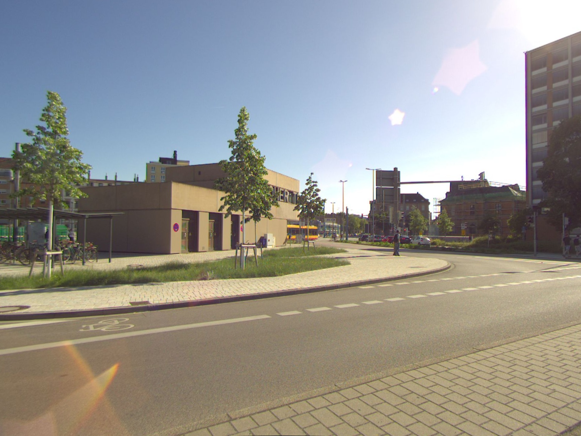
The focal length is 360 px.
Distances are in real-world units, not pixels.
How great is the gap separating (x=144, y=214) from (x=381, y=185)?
669 inches

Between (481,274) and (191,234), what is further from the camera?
(191,234)

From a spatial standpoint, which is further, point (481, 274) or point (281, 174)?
point (281, 174)

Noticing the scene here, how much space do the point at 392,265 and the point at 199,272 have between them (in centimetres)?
787

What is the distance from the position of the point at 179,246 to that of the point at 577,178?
45803mm

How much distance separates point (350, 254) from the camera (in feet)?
73.4

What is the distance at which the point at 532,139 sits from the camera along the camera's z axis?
73.6m

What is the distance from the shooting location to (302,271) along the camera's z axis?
12508mm

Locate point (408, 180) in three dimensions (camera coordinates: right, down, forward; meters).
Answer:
(8.69, -2.69, 26.62)

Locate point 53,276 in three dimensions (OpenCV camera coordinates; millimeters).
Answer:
(-7053, 1671, 10475)

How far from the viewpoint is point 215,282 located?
10.1 metres

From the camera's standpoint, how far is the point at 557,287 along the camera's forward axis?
30.7ft

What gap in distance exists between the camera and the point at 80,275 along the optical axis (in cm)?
1107

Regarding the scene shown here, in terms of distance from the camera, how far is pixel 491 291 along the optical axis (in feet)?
27.9

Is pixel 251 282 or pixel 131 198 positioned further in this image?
pixel 131 198

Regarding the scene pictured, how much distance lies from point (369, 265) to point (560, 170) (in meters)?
42.7

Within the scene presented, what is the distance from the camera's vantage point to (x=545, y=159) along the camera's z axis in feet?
151

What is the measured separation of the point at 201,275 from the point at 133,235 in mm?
14902

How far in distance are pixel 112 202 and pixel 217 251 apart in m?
8.42

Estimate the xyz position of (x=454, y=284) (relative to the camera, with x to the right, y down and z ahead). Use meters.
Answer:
(4.45, 1.73, 9.81)

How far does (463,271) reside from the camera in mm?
13223

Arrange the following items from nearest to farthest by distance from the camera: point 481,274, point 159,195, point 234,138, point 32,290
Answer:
point 32,290, point 481,274, point 234,138, point 159,195

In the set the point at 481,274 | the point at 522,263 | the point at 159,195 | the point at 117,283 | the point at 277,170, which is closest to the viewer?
the point at 117,283
